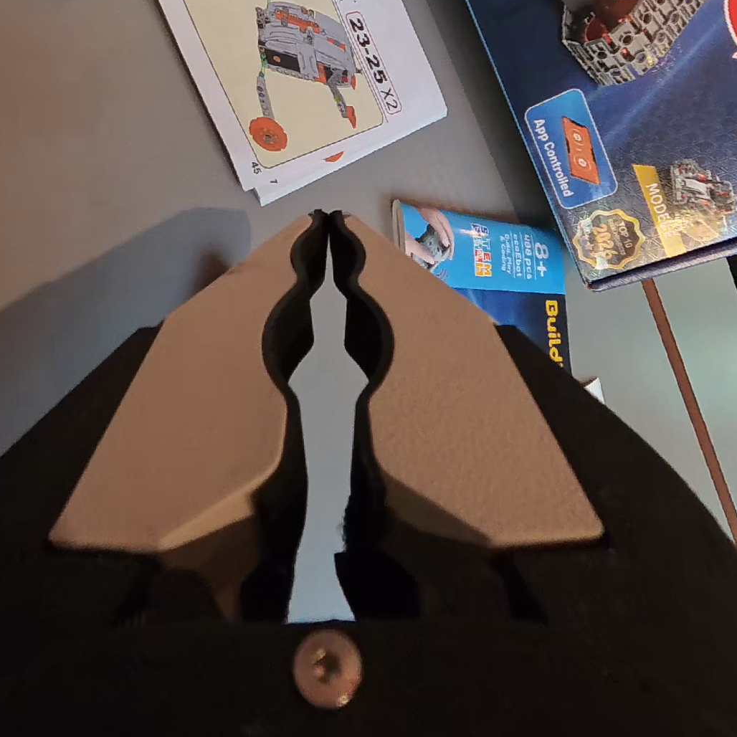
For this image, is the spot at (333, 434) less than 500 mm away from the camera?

yes

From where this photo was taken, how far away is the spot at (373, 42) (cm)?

roughly 23.2 cm

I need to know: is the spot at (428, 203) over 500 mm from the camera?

no

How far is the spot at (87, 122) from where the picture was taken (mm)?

roughly 154 mm

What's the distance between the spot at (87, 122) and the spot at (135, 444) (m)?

roughly 0.123 m

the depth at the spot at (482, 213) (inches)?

roughly 11.1 in

